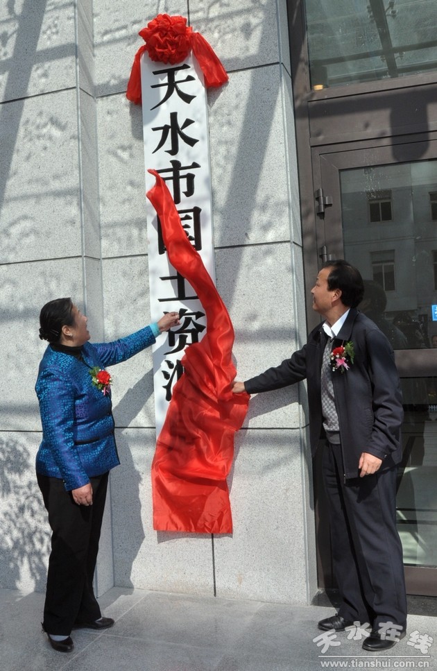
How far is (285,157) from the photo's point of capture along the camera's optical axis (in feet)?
12.2

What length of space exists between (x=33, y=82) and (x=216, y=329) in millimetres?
1973

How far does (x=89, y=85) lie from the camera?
4.11 meters

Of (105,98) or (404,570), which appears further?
(105,98)

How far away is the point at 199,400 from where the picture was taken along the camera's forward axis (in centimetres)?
375

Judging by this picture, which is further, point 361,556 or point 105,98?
point 105,98

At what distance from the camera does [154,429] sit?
13.0 feet

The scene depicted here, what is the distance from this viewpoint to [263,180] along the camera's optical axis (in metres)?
3.75

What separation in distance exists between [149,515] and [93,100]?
2.61m

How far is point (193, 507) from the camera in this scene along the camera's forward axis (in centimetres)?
378

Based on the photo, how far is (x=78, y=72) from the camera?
3.97 m

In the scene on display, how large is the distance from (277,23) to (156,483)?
274 cm

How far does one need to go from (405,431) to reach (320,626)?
1.17 m

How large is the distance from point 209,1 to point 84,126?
105cm

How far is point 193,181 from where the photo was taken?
3.85 metres

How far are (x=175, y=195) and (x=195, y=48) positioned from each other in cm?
84

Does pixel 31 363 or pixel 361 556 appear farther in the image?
pixel 31 363

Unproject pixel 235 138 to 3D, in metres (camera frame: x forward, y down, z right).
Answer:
(3.82, -1.15, 0.10)

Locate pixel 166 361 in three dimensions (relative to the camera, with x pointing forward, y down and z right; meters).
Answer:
(3.89, 0.15, -0.31)

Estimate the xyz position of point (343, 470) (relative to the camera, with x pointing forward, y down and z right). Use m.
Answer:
(3.24, 0.67, 0.62)

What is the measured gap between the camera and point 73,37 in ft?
13.1
